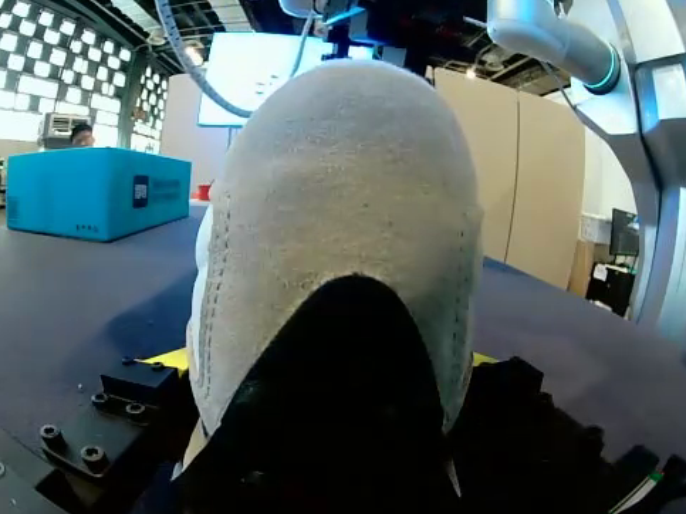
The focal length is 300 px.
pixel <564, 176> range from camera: 2.13 m
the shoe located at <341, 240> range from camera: 0.06 m
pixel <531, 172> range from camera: 2.14 m
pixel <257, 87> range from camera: 1.52 m
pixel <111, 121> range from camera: 4.10 m
